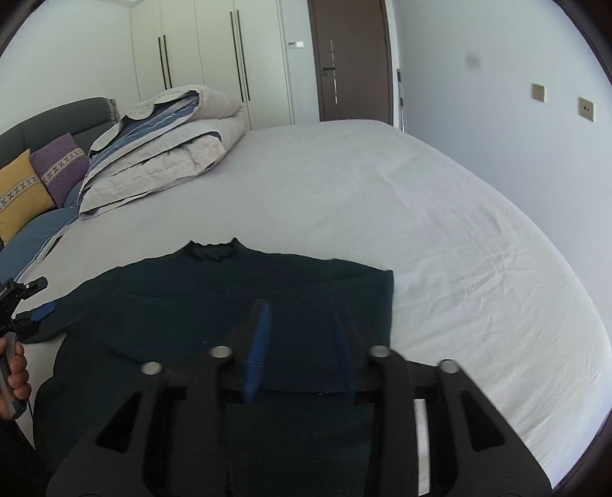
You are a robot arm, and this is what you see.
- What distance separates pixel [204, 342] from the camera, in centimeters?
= 22.2
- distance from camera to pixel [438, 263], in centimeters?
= 29.0
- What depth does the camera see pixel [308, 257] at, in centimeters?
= 32.7
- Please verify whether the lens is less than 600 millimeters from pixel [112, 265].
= yep
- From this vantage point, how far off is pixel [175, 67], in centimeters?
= 156.5
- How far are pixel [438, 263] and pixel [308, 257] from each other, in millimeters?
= 184
